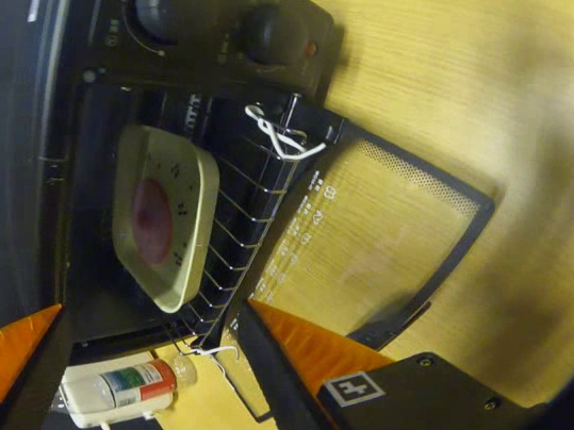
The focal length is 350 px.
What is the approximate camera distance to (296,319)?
0.142m

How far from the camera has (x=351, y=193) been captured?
20.9 centimetres

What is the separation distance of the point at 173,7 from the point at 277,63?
0.074m

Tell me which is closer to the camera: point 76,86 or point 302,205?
point 76,86

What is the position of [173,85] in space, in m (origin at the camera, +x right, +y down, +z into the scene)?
(-0.050, -0.068, 0.141)

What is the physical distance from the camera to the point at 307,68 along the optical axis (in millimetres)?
201

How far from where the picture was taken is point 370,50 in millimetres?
205

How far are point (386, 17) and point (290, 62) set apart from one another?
89 mm

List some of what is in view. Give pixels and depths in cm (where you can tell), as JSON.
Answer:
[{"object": "oven door", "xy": [367, 235], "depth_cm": 20.7}, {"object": "wire rack", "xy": [245, 220]}, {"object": "white cord", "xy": [279, 141]}, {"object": "electric oven", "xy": [196, 97]}, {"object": "table", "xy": [506, 97]}]

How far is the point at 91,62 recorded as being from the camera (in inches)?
4.23

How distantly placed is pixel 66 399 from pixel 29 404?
299 millimetres

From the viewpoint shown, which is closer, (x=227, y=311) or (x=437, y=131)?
(x=437, y=131)

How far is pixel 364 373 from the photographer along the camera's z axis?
0.307 feet

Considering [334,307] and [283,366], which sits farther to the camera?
[334,307]

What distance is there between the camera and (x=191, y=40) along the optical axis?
0.128 m

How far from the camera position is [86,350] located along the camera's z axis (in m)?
0.216

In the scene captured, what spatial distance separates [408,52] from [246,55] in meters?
0.109

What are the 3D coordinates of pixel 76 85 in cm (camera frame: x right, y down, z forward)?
(-8.3, -6.0, 11.0)
